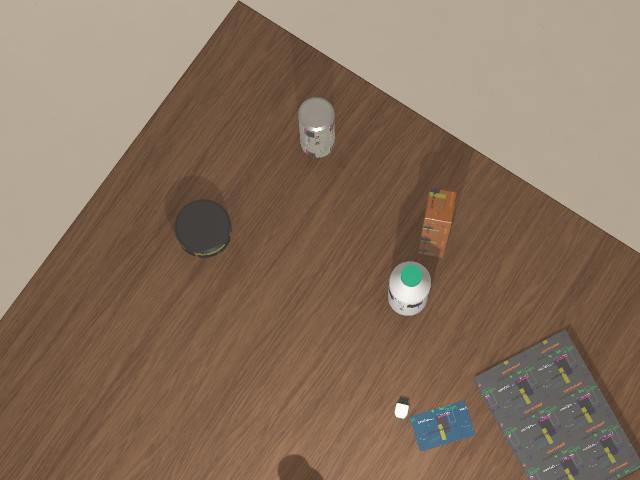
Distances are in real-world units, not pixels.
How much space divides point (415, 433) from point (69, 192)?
1.075 m

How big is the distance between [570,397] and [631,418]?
0.096 meters

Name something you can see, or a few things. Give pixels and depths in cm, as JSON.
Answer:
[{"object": "bottle", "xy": [409, 288], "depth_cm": 225.3}, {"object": "can", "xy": [203, 228], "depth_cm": 236.6}]

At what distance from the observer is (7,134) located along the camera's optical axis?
313.2cm

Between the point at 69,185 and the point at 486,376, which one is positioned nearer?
the point at 486,376

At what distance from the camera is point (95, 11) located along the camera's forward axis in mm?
3197

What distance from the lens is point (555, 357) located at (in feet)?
7.648

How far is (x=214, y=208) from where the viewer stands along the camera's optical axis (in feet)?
7.790

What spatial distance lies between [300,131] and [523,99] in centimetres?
90.1

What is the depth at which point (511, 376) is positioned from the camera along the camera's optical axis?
2.325m

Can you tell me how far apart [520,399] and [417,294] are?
0.226 m

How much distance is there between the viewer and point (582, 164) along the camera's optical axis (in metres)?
3.099

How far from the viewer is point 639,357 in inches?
92.21

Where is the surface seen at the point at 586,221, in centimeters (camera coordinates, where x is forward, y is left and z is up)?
(239.7, -40.6, 2.8)

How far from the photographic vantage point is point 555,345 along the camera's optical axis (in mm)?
2336

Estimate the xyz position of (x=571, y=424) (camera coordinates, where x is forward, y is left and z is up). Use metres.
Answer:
(2.305, -0.368, -0.270)

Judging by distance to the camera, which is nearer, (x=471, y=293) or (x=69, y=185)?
(x=471, y=293)
